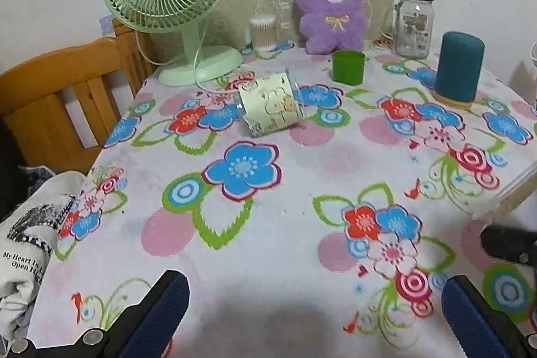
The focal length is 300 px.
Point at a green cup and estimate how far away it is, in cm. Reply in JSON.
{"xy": [348, 62], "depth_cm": 42.8}
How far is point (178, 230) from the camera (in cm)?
25.5
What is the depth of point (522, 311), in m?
0.18
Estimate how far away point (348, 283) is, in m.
0.22
